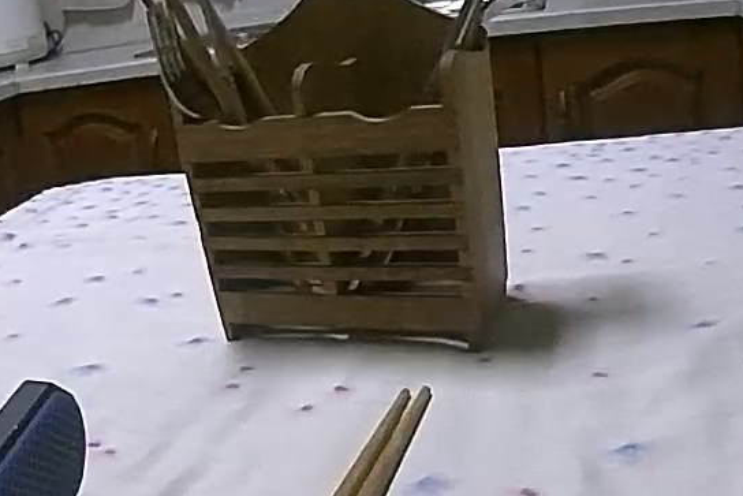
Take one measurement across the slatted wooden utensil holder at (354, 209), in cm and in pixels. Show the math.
Actual size ≈ 15.6 cm
Edge pixels: (184, 169), (496, 145)
Size in pixels = √((496 − 184)² + (169 − 145)²) = 313 px
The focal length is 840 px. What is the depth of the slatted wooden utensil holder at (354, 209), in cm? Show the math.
Depth = focal length × actual size / size in pixels = 840 × 15.6 / 313 = 41.9 cm
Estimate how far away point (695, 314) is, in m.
0.38
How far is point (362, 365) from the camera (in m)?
0.38
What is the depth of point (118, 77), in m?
1.57
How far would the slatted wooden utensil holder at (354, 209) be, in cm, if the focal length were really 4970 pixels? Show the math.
Depth = focal length × actual size / size in pixels = 4970 × 15.6 / 313 = 247.7 cm
